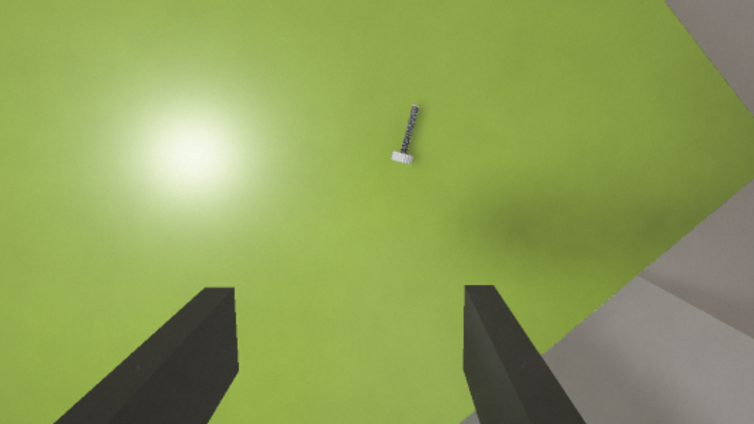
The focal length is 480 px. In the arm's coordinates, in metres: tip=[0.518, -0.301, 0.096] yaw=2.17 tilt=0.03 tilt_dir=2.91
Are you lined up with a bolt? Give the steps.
Bolt: at (407, 139)
Spot straight below the gripper: (365, 218)
Gap right in the picture ≈ 0.025 m
Gap up in the picture ≈ 0.047 m
Picture right, in the arm's axes = (cos(yaw), sin(yaw)) = (cos(2.17), sin(2.17)) = (-0.564, 0.826)
Picture up, in the arm's axes = (-sin(yaw), cos(yaw)) = (-0.826, -0.564)
Move = gap right · picture right + gap up · picture up = 0.025 · (-0.564, 0.826) + 0.047 · (-0.826, -0.564) = (-0.053, -0.006) m
Target = tip + move = (0.518, -0.301) + (-0.053, -0.006) = (0.465, -0.307) m
Length of the move = √((-0.053)² + (-0.006)²) = 0.053 m
Lined up (within 0.02 m)? 0.053 ≥ 0.02, so no
